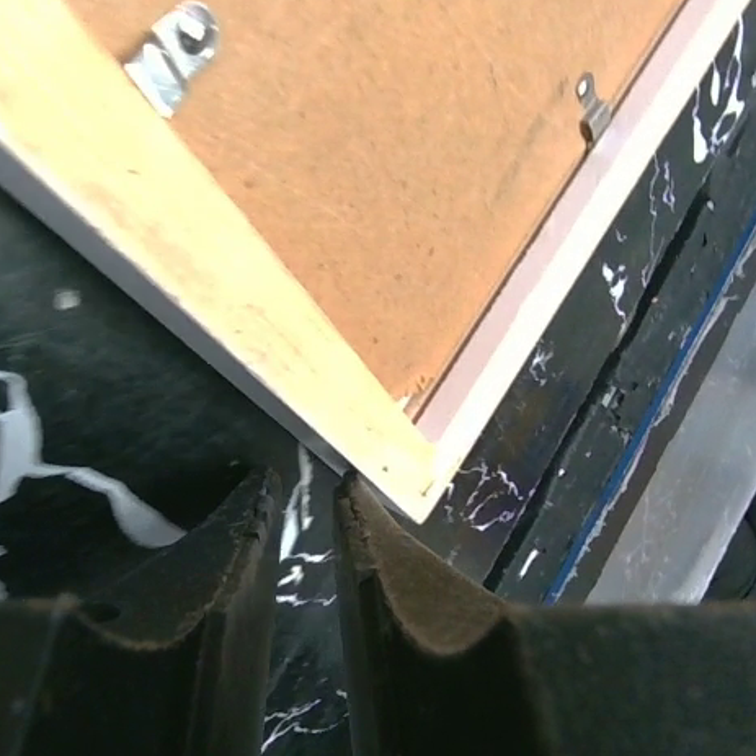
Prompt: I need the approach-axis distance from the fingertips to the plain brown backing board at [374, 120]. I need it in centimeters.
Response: 4.2 centimeters forward.

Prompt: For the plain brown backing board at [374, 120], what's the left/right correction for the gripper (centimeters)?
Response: Just about 1.4 centimeters to the right.

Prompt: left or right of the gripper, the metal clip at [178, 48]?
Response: From what I can see, left.

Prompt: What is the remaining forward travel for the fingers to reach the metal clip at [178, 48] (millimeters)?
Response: About 18 millimeters along the axis.

